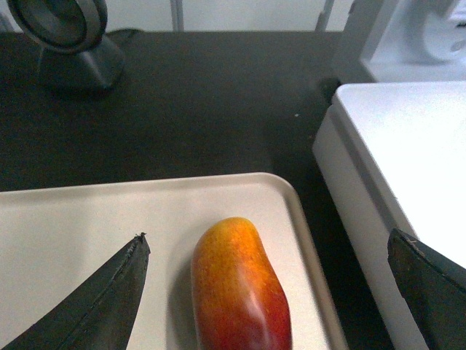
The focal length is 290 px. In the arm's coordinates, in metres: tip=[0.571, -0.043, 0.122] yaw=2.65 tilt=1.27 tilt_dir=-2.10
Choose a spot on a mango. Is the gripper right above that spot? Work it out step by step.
Mango: at (239, 288)
Spot straight below the gripper: (245, 321)
Gap right in the image ≈ -0.003 m
Gap up in the image ≈ 0.018 m
Image right, in the arm's axes = (cos(yaw), sin(yaw)) = (cos(2.65), sin(2.65)) = (-0.882, 0.472)
Image up, in the arm's axes = (-sin(yaw), cos(yaw)) = (-0.472, -0.882)
Move = gap right * image right + gap up * image up = -0.003 * (-0.882, 0.472) + 0.018 * (-0.472, -0.882) = (-0.006, -0.017) m
Target = tip + move = (0.571, -0.043) + (-0.006, -0.017) = (0.565, -0.060) m
Distance to move = sqrt((-0.006)^2 + (-0.017)^2) = 0.018 m
Lined up (within 0.02 m)? 0.018 < 0.02, so yes
